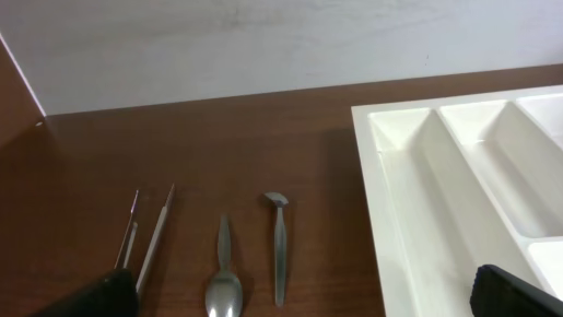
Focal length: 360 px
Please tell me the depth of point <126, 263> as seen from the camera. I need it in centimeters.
33.6 cm
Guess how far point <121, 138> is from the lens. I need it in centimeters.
56.4 cm
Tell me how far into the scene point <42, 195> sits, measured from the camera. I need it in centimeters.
46.4 cm
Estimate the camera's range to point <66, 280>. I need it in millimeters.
333 mm
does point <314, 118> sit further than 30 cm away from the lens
Yep
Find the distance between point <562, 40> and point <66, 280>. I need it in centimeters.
72.9 cm
